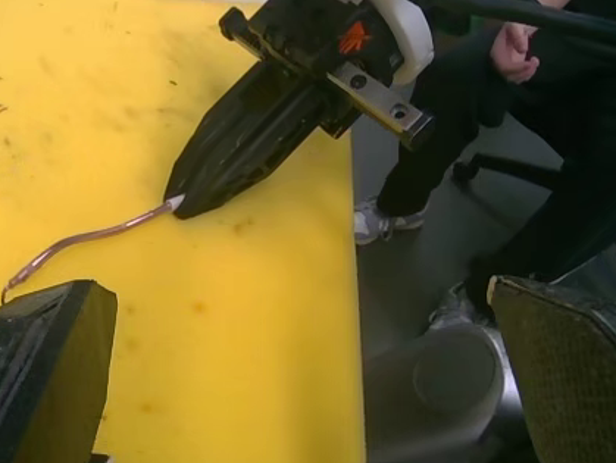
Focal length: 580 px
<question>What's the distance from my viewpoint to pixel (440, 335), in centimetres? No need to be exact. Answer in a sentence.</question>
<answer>Along the camera's viewing axis, pixel (440, 335) is 39 cm out.</answer>
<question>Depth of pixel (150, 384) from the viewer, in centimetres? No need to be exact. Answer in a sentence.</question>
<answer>From the viewpoint of this photo, pixel (150, 384) is 17 cm away.</answer>
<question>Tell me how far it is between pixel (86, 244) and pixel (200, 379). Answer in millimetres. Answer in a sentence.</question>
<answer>The vector from pixel (86, 244) to pixel (200, 379) has a length of 70 mm.</answer>
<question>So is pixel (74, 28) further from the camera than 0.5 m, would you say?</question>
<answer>Nope.</answer>
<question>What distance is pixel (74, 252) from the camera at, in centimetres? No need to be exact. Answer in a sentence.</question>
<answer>Pixel (74, 252) is at a depth of 20 cm.</answer>
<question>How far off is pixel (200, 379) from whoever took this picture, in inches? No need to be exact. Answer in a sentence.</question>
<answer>In this image, the depth of pixel (200, 379) is roughly 7 in.</answer>
